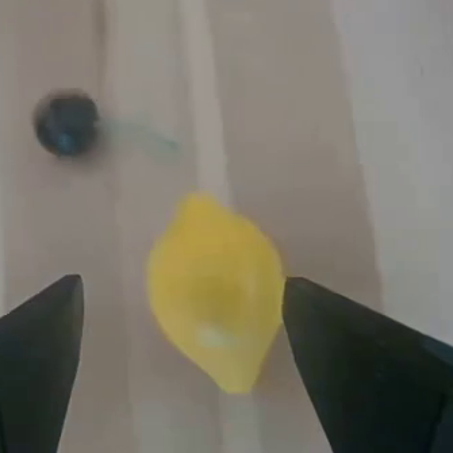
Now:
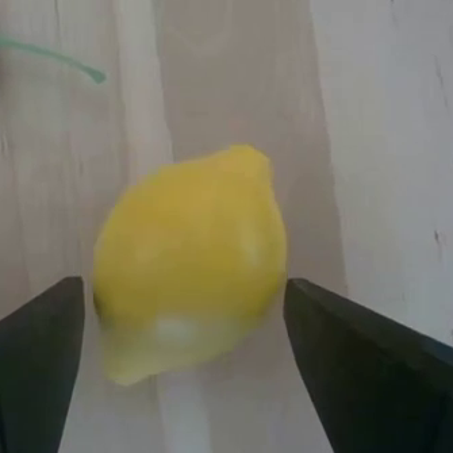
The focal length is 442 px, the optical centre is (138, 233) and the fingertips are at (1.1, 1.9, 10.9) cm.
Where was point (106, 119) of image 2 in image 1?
[181, 174]
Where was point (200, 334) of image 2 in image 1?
[231, 340]
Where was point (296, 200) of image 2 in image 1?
[335, 230]
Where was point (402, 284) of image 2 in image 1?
[438, 304]
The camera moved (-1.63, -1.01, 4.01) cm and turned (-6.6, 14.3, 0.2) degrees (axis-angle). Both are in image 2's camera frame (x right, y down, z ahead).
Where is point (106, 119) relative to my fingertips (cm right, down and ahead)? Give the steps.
Same point in image 1: (181, 174)
Lens distortion: small
Without the rotation = (181, 174) rotated by (6.6, -14.3, -0.2) degrees = (69, 120)
Parallax in x = 69 - 106 = -37 px
Pixels from centre = 69 - 138 = -69 px
Depth = (focal length * move right - pixels from centre * move ahead) / parallax = (442 * (-1.63) - (-69) * 4.01) / (-37) = (-720.46 - (-276.69)) / (-37) = -443.77 / (-37) = 12.0 cm
Right of the camera = (x - centre x) * depth / focal length = (106 - 138) * 12.0 / 442 = -0.9 cm
Down from the camera = (y - centre y) * depth / focal length = (119 - 233) * 12.0 / 442 = -3.1 cm
Offset = (right, down, depth) - fingertips = (-0.9, -3.1, 12.0) - (1.1, 1.9, 10.9) = (-2.0, -5.0, 1.1) cm
Between the fingers? no
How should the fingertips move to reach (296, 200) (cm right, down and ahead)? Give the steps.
Same point in image 1: (335, 230)
Lens distortion: small
Without the rotation = (335, 230) rotated by (6.6, -14.3, -0.2) degrees = (214, 180)
Parallax in x = 214 - 296 = -82 px
Pixels from centre = 214 - 138 = 76 px
Depth = (focal length * move right - pixels from centre * move ahead) / parallax = (442 * (-1.63) - 76 * 4.01) / (-82) = (-720.46 - 304.76) / (-82) = -1025.22 / (-82) = 12.5 cm
Right of the camera = (x - centre x) * depth / focal length = (296 - 138) * 12.5 / 442 = 4.5 cm
Down from the camera = (y - centre y) * depth / focal length = (200 - 233) * 12.5 / 442 = -0.9 cm
Offset = (right, down, depth) - fingertips = (4.5, -0.9, 12.5) - (1.1, 1.9, 10.9) = (3.4, -2.8, 1.6) cm
Between the fingers? no
